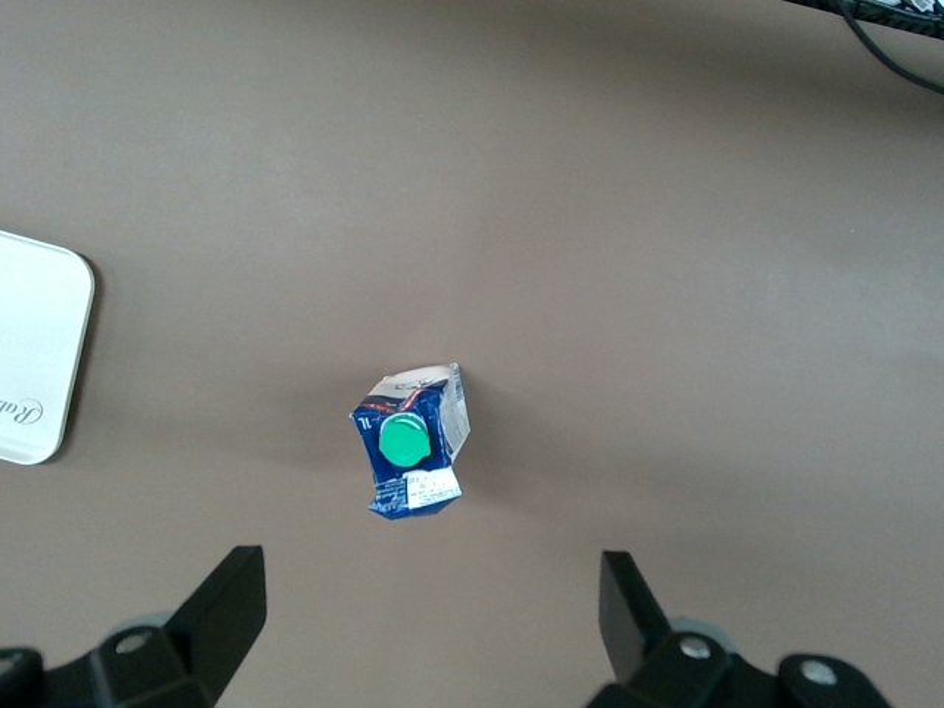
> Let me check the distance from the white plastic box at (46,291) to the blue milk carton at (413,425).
~0.435 m
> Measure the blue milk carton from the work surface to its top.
~0.195 m
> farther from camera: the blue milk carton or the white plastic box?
The white plastic box
